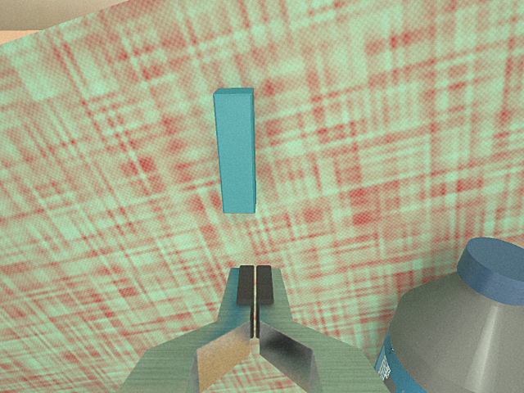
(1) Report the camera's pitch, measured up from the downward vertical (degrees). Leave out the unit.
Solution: 29
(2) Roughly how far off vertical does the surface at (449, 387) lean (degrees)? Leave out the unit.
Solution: 55
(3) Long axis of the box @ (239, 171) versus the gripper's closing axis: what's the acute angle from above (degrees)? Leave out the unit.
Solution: 88
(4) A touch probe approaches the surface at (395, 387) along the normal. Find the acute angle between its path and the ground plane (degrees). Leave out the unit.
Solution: 19
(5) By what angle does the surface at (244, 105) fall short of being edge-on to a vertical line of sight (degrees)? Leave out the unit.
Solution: 90
